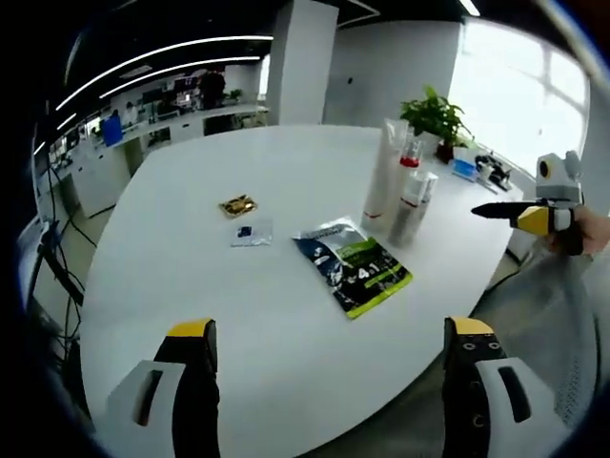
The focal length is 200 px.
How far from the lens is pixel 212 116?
167.1 cm

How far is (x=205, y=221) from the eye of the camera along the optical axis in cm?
31.2

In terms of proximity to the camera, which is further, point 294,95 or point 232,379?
point 294,95

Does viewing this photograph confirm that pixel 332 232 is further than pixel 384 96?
No

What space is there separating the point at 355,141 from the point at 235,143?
1.731ft

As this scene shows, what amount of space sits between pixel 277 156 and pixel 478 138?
2195mm

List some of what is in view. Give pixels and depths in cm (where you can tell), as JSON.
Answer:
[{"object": "small clear packet", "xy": [251, 233]}, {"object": "small gold packet", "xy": [237, 203], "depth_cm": 36.3}, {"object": "white table", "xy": [286, 315], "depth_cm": 20.7}, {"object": "plant", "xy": [434, 114], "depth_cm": 77.4}, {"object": "green-and-dark pouch", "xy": [353, 265], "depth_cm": 27.0}]

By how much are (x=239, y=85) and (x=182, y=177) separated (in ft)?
15.62

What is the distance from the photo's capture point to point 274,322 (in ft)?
0.65

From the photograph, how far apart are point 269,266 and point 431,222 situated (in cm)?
33.8

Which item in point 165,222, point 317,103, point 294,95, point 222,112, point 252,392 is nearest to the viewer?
point 252,392

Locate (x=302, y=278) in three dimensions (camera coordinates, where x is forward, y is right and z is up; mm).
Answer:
(250, -27, -55)

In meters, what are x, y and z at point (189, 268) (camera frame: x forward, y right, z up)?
(0.232, -0.188, -0.047)

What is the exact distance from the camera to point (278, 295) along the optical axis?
0.23m

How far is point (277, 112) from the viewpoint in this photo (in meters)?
2.29

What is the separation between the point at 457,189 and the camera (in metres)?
0.59

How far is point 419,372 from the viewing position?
0.529 feet

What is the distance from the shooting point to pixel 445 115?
2.459ft
